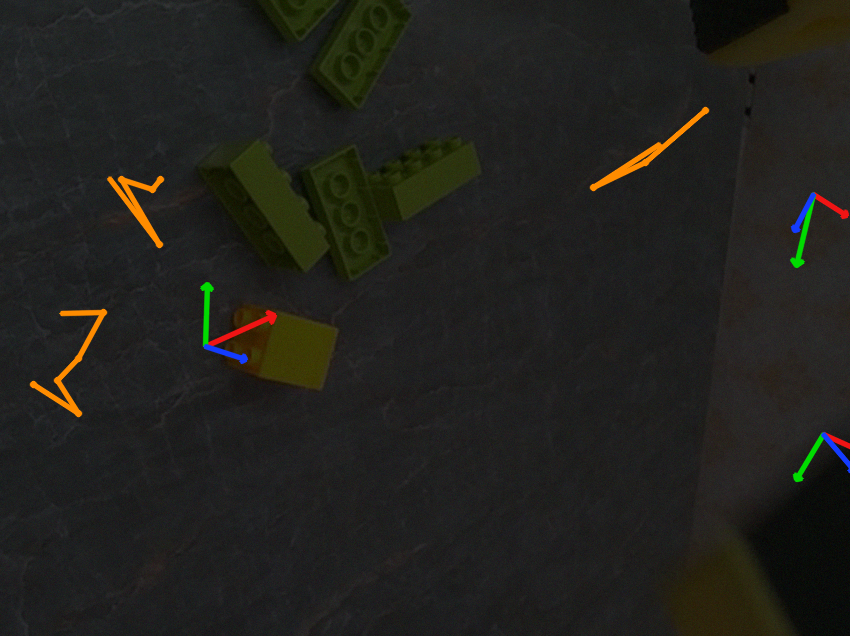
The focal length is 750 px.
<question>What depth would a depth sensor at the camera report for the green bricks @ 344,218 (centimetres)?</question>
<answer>38 centimeters</answer>
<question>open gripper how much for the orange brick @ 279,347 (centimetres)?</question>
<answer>3 centimeters</answer>
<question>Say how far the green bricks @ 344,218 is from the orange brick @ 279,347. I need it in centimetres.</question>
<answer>8 centimeters</answer>
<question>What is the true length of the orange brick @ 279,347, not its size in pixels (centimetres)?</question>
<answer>5 centimeters</answer>
